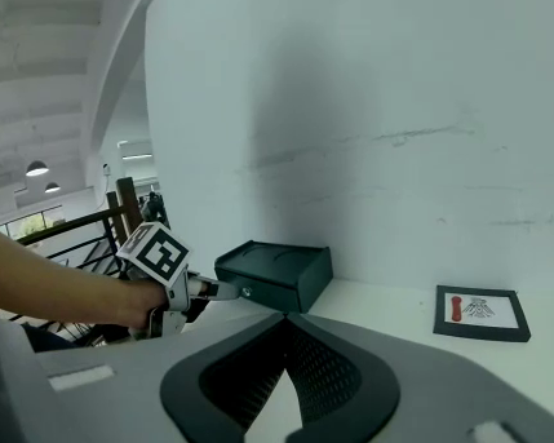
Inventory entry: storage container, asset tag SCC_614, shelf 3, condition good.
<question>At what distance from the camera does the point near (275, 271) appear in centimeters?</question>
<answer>38.0 cm, roughly.</answer>
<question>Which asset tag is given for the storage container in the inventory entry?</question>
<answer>SCC_614</answer>
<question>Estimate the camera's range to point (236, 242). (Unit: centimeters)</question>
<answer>The depth is 60.6 cm.</answer>
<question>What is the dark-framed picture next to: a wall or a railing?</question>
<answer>A wall</answer>
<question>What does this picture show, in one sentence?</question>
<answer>It shows a gripper's view of a pale surface by a white wall, where a person's arm with a marker-bearing device reaches toward a dark green container.</answer>
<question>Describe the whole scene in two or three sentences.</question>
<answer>A dark green box with a lid sits on a pale surface against a scuffed white wall, with a dark-framed picture lying to its right. On the left, an arm reaches in with a device on the wrist that carries a black-and-white square marker. Behind it are a railing and hanging lamps, and dark gripper jaws show at the bottom.</answer>
